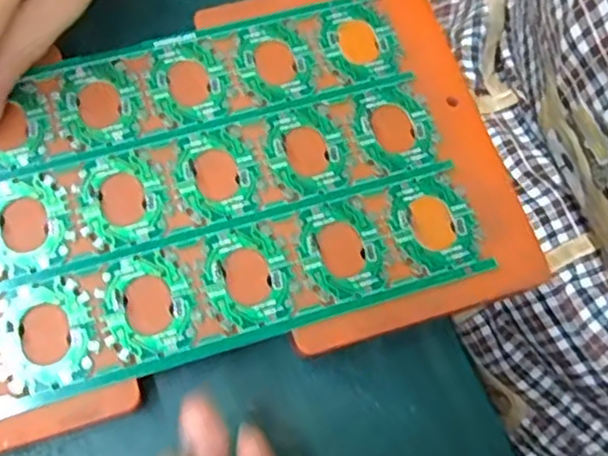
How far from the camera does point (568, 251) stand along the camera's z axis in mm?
303

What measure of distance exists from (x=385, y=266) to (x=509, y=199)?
2.11 inches

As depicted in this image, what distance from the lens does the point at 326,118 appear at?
253 millimetres

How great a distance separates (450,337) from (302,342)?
55 millimetres

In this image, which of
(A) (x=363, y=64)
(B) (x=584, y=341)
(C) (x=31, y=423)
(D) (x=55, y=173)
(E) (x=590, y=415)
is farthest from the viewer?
(E) (x=590, y=415)

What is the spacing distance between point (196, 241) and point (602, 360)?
181 mm

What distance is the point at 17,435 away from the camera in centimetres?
20.9

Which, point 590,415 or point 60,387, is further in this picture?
point 590,415

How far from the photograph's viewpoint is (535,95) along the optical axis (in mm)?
298

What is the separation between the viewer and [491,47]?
0.338m

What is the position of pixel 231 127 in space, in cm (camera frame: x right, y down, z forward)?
(-2.7, -3.8, 24.8)

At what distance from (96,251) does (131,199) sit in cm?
2.2

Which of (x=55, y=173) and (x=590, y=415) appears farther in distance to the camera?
(x=590, y=415)

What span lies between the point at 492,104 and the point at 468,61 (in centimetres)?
2.4

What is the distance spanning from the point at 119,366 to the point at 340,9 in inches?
6.30

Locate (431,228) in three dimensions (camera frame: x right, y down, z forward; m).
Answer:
(0.045, 0.000, 0.243)

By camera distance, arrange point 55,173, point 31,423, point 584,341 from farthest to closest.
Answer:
point 584,341 > point 55,173 > point 31,423

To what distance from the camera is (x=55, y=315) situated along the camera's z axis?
22.1 cm

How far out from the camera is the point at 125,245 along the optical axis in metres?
0.231

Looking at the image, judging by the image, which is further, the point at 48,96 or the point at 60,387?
the point at 48,96

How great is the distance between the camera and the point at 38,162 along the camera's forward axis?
0.775 feet

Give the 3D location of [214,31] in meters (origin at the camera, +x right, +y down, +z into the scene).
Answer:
(-0.035, -0.077, 0.260)

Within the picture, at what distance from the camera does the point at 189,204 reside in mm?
237
